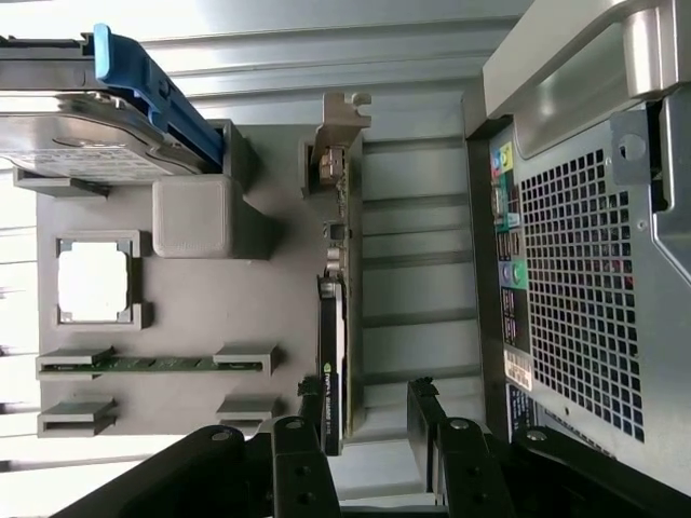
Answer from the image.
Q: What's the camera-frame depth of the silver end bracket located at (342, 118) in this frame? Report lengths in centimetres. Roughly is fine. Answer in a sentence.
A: From where the picture was taken, the silver end bracket located at (342, 118) is about 17 centimetres away.
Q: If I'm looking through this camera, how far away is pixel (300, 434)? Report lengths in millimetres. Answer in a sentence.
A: From where the picture was taken, pixel (300, 434) is about 102 millimetres away.
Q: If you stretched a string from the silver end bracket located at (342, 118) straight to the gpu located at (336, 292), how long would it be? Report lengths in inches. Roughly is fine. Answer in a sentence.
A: The direct distance between the silver end bracket located at (342, 118) and the gpu located at (336, 292) works out to 3 inches.
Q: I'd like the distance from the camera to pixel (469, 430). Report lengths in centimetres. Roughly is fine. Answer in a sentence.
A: Pixel (469, 430) has a depth from the camera of 11 centimetres.
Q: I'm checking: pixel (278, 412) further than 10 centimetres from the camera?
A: yes
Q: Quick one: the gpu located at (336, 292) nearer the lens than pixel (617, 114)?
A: no
